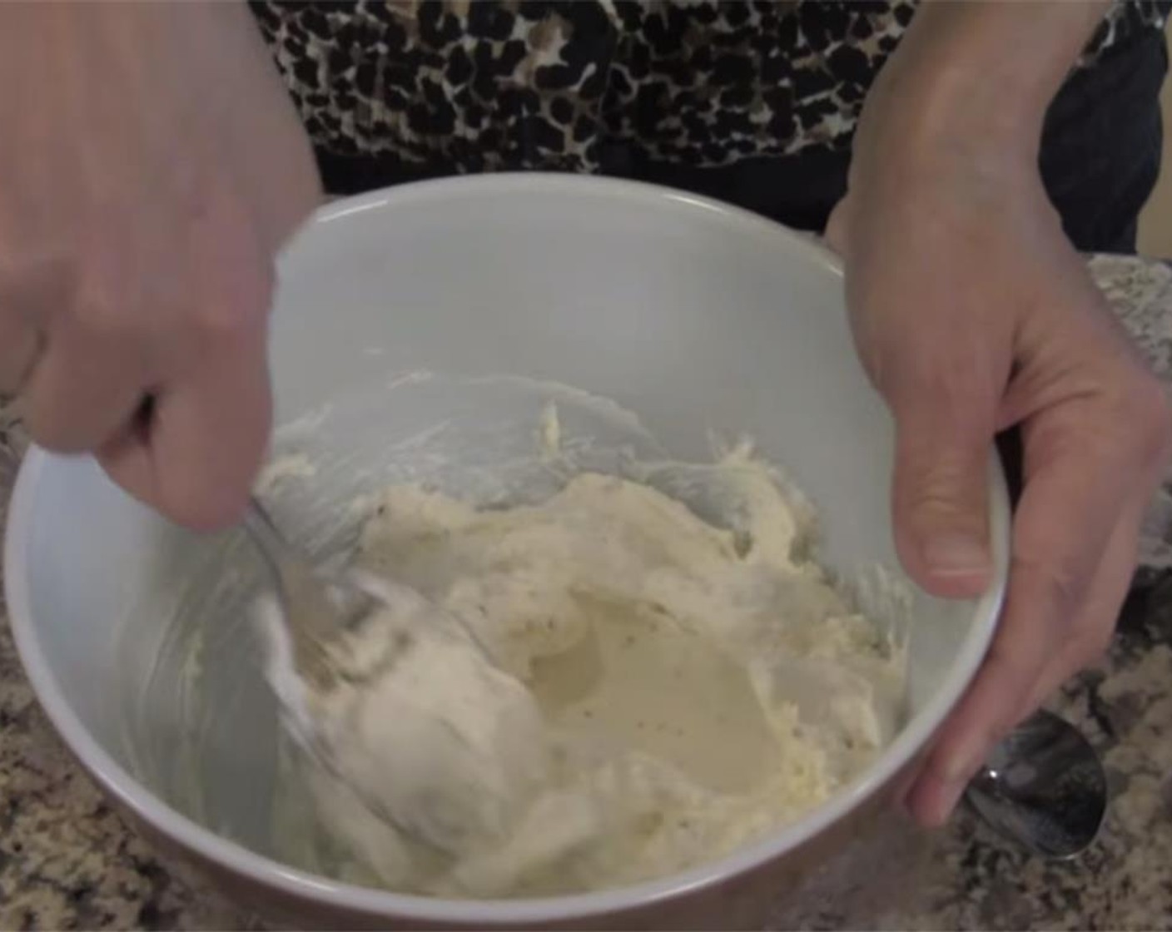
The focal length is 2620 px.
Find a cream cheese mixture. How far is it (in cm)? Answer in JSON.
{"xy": [592, 691], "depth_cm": 65.6}
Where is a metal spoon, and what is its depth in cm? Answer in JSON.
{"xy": [332, 653], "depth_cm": 62.7}
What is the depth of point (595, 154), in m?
0.715
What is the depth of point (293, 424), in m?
0.674
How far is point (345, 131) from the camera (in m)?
0.729
